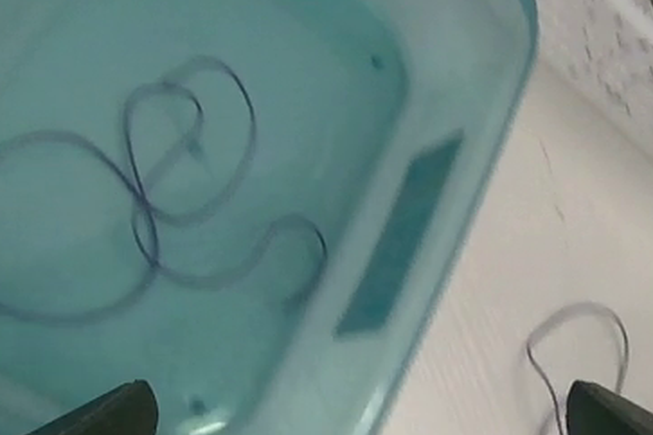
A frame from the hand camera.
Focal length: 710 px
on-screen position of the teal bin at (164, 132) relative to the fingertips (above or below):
Above
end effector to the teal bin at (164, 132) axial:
23.0 centimeters
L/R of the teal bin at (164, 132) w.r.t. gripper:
Left
